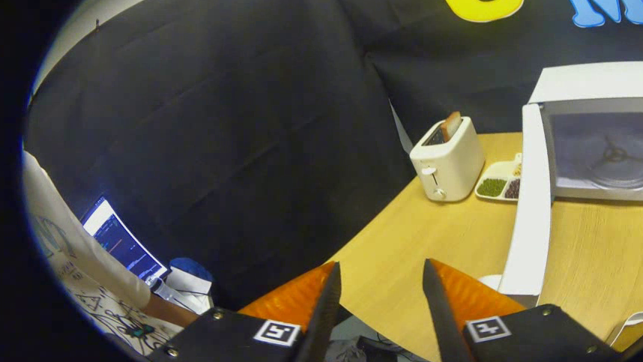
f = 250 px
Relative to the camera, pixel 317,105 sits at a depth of 895 mm.
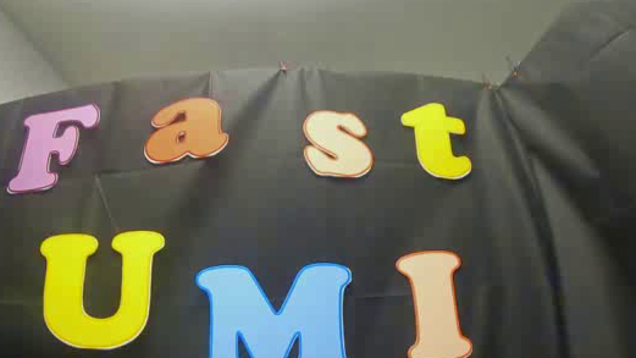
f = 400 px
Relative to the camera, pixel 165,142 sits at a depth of 1046 mm.
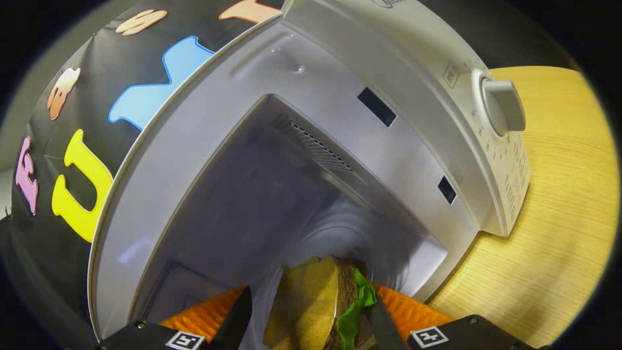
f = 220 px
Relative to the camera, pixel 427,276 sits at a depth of 121 mm.
